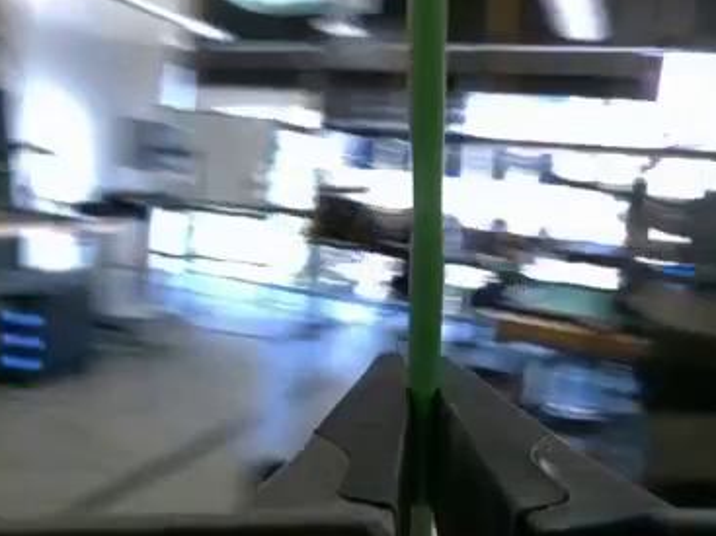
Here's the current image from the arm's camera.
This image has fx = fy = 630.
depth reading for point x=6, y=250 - 3.3 meters.
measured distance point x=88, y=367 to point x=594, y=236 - 3.1 meters.
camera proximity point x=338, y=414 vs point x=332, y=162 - Point x=338, y=414.
